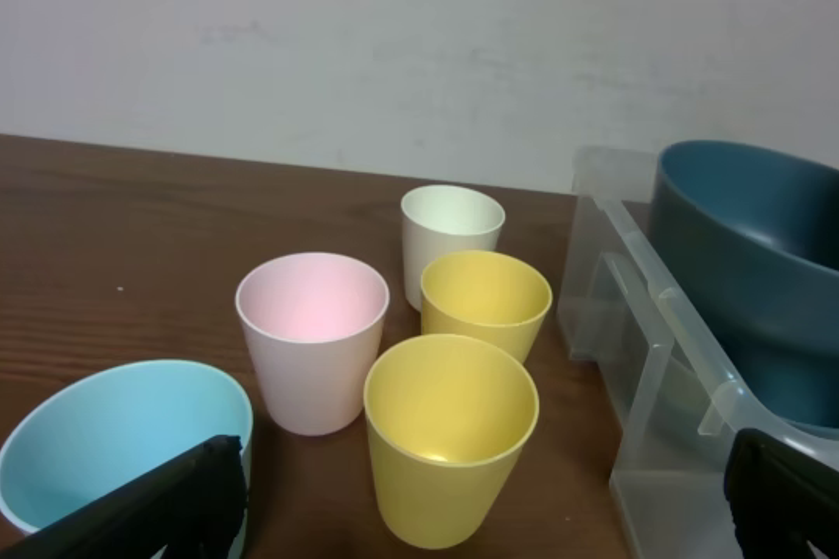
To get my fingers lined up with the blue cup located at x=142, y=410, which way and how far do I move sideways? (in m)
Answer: Left by 0.139 m.
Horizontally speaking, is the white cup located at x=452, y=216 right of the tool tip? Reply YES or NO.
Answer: NO.
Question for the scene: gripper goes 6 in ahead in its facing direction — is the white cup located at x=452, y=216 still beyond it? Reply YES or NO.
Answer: YES.
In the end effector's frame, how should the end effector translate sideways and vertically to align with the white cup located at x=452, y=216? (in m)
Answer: Left by 0.018 m, then down by 0.055 m.
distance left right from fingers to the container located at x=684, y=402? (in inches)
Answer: Right by 3.3 in.
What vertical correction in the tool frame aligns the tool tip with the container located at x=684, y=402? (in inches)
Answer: Down by 2.3 in.
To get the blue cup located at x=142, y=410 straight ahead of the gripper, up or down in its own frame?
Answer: Down.
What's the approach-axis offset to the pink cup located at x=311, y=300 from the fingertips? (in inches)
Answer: Approximately 7.4 in.
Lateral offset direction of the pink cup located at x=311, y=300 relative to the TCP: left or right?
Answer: Left.
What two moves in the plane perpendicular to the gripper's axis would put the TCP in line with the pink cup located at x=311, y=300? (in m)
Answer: Left by 0.096 m, then down by 0.068 m.
